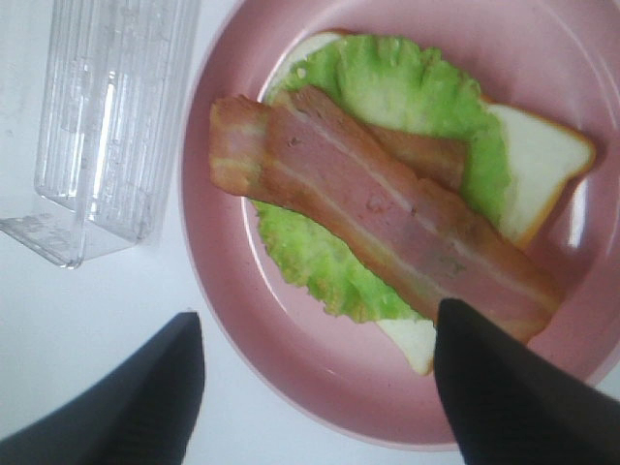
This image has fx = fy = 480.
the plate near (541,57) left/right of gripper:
right
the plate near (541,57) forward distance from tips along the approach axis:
8.5 cm
